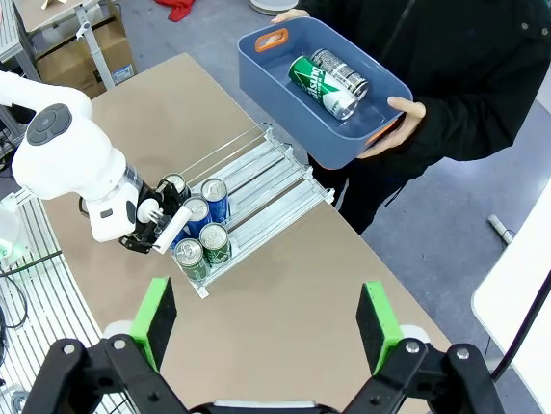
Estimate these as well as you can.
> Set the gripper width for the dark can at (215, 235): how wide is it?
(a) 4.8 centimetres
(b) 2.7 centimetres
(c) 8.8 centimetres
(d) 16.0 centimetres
a
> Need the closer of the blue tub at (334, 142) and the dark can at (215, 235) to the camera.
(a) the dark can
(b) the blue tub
b
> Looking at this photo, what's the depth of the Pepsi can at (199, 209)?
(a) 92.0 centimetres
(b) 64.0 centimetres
b
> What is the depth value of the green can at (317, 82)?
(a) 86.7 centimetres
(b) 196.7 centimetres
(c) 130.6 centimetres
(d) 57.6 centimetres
d
